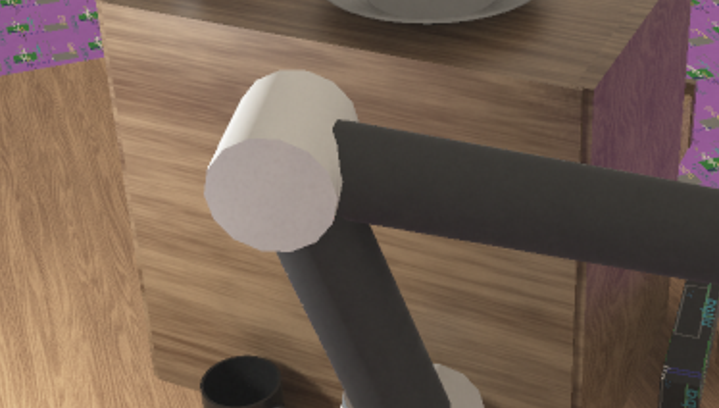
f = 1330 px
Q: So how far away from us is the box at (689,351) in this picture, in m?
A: 1.34
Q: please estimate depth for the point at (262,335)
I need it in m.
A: 1.31
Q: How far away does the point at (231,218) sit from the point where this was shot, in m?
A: 0.91
